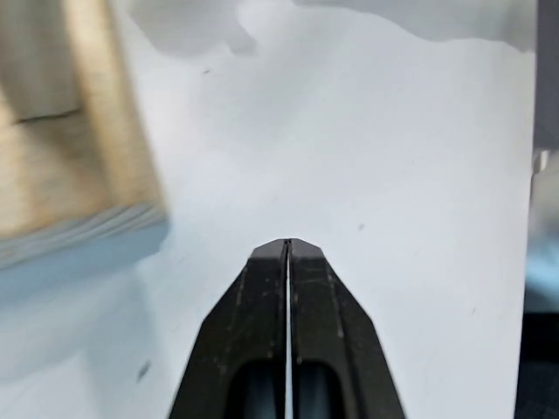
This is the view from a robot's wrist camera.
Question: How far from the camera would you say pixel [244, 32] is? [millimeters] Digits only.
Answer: 143

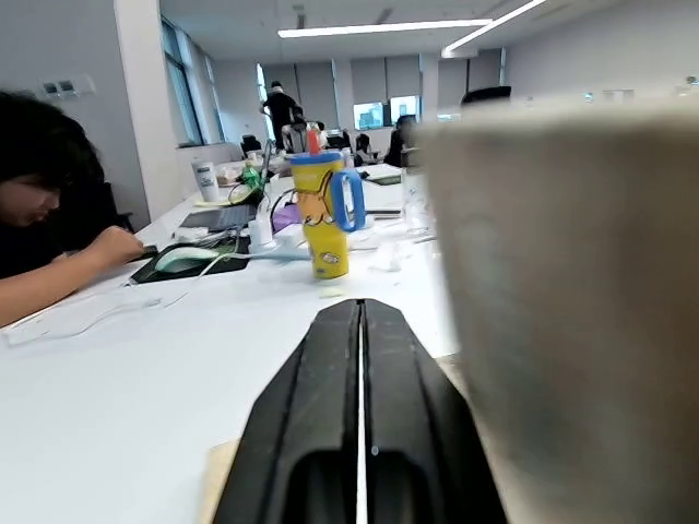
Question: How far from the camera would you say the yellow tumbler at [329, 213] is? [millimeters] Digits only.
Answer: 536

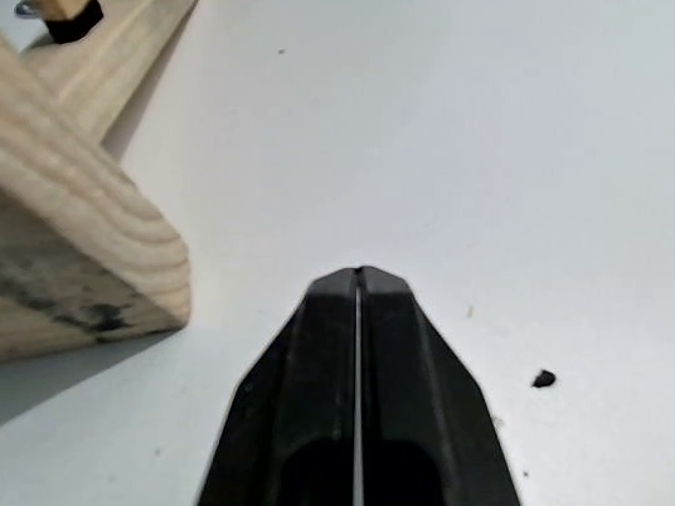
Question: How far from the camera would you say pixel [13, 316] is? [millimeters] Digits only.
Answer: 87

